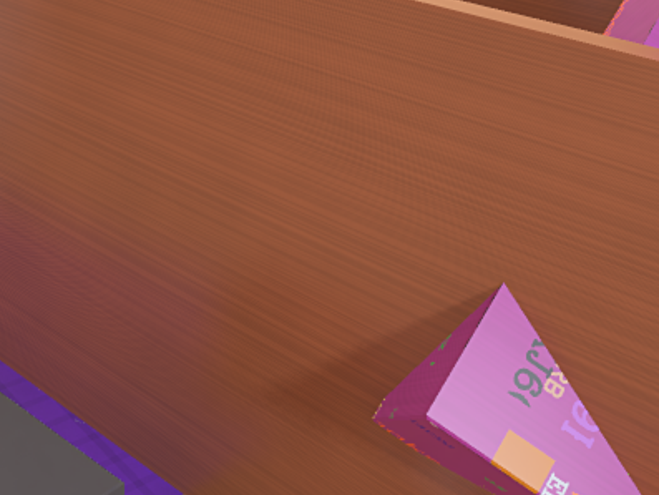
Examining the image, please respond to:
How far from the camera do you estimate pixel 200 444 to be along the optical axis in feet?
1.21

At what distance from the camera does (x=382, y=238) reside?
28.3cm

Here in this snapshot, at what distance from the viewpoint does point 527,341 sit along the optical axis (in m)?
0.26

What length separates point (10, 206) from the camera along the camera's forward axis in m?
0.40

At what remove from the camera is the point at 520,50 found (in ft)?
0.78

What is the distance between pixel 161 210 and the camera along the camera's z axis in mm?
338

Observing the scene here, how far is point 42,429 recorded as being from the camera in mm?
315

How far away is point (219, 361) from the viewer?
0.34 metres

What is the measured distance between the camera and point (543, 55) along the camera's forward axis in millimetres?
236
